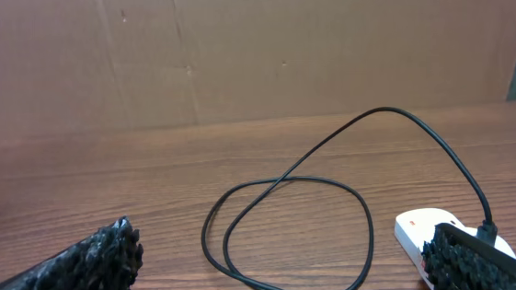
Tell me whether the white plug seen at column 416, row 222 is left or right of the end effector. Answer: right
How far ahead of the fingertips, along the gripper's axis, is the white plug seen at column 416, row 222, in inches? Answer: 6.5
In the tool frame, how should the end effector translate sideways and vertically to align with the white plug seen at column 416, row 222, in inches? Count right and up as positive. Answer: (5.1, -5.6)
